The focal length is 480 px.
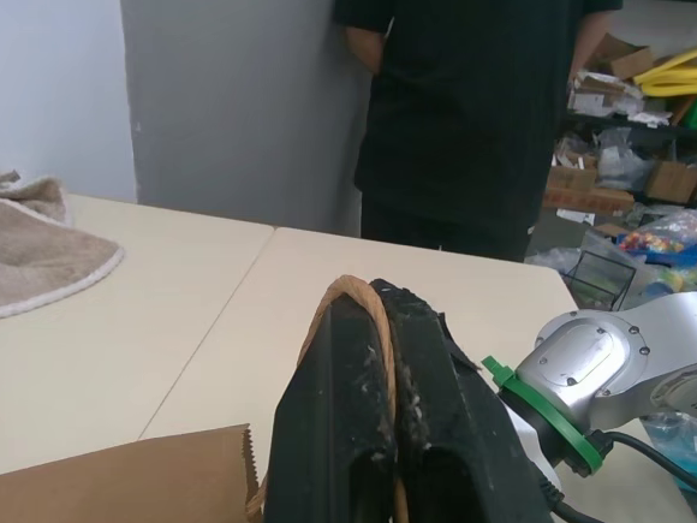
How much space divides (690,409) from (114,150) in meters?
0.940

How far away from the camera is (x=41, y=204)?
23.69 inches

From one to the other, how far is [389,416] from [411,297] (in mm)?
27

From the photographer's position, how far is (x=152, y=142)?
95.6 centimetres

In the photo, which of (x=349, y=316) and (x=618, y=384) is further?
(x=618, y=384)

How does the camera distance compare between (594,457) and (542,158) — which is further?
(542,158)

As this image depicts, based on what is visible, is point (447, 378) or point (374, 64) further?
point (374, 64)

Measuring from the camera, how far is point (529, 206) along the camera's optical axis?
3.110 feet

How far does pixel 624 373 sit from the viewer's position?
0.256 m

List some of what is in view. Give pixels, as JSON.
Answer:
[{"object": "person", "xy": [481, 96]}]

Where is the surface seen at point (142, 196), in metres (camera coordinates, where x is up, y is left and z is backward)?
(0.140, 0.446, -1.011)

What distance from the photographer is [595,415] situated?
25.7 centimetres

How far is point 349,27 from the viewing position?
88.5 cm

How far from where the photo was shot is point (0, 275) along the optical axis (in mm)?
456

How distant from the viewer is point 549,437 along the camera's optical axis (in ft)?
0.816

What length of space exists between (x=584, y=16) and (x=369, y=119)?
1.445ft

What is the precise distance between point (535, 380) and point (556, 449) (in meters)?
0.036

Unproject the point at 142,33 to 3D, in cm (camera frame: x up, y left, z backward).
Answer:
(42.3, 38.1, -86.2)
